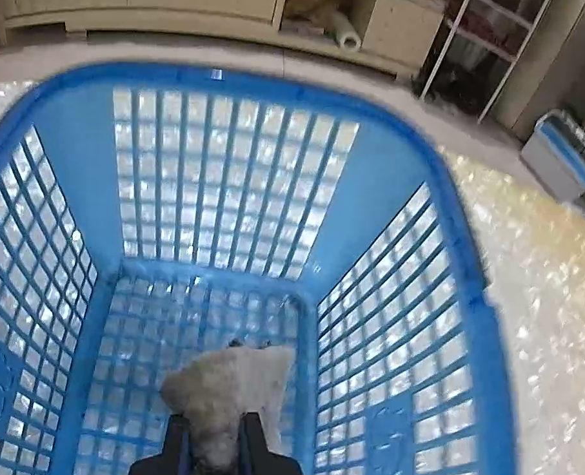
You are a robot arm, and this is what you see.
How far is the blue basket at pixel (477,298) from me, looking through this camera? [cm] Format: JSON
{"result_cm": 11.0}
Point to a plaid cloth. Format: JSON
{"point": null}
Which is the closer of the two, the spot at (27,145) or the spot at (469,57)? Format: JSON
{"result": "spot at (27,145)"}
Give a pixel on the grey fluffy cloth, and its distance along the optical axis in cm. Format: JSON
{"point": [224, 395], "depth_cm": 11.2}
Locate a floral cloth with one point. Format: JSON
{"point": null}
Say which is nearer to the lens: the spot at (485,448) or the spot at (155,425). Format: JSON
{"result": "spot at (485,448)"}
